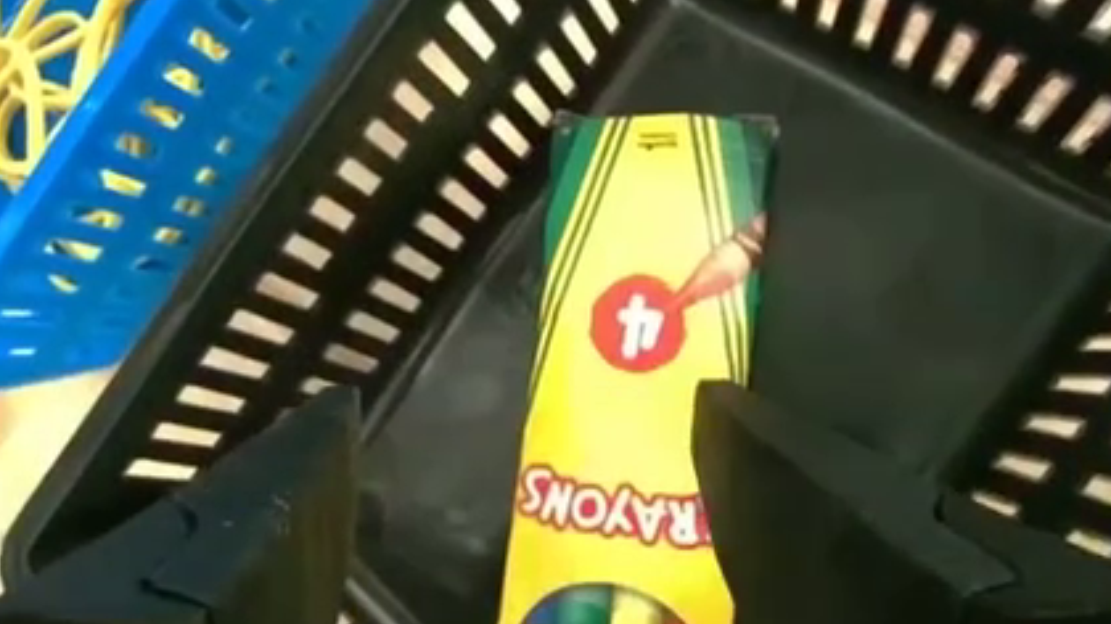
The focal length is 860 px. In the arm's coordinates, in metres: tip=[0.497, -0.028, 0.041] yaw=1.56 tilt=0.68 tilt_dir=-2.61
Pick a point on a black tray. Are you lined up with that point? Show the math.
Black tray: pixel (998, 212)
Where the gripper would land if lowered straight down: (593, 435)
Offset right in the picture ≈ 0.061 m
Offset up in the picture ≈ 0.035 m
Picture right, in the arm's axes = (cos(yaw), sin(yaw)) = (cos(1.56), sin(1.56)) = (0.011, 1.000)
Picture up, in the arm's axes = (-sin(yaw), cos(yaw)) = (-1.000, 0.011)
Move = offset right * picture right + offset up * picture up = 0.061 * (0.011, 1.000) + 0.035 * (-1.000, 0.011) = (-0.034, 0.061) m
New position = tip + move = (0.497, -0.028) + (-0.034, 0.061) = (0.463, 0.033) m
Length of the move = sqrt((-0.034)^2 + 0.061^2) = 0.070 m
Lined up (within 0.02 m)? 0.070 >= 0.02, so no
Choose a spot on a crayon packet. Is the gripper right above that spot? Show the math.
Crayon packet: pixel (628, 437)
Where the gripper would land if lowered straight down: (593, 435)
Offset right in the picture ≈ 0.005 m
Offset up in the picture ≈ -0.001 m
Picture right, in the arm's axes = (cos(yaw), sin(yaw)) = (cos(1.56), sin(1.56)) = (0.011, 1.000)
Picture up, in the arm's axes = (-sin(yaw), cos(yaw)) = (-1.000, 0.011)
Move = offset right * picture right + offset up * picture up = 0.005 * (0.011, 1.000) + (-0.001) * (-1.000, 0.011) = (0.001, 0.005) m
New position = tip + move = (0.497, -0.028) + (0.001, 0.005) = (0.498, -0.023) m
Length of the move = sqrt(0.001^2 + 0.005^2) = 0.005 m
Lined up (within 0.02 m)? 0.005 < 0.02, so yes
